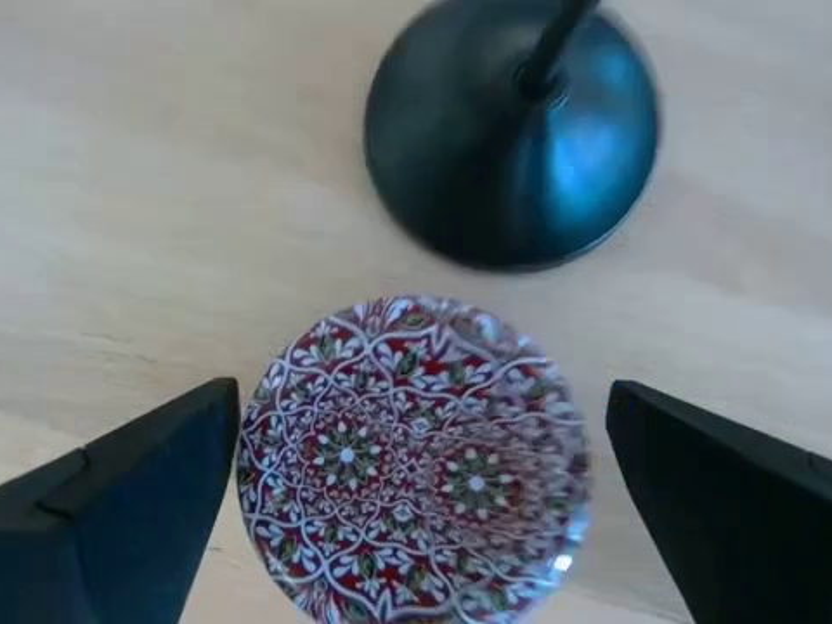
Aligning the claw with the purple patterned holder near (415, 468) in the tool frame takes 0.4 centimeters to the left and 0.4 centimeters down.
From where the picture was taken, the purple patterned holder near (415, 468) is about 9.7 centimeters away.
